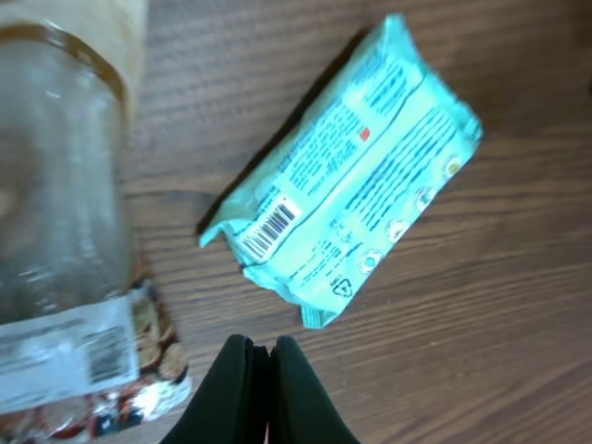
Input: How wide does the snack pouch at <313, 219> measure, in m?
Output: 0.069m.
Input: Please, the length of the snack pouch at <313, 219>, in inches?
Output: 4.8in.
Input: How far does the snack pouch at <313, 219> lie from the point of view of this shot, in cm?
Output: 19.6cm.
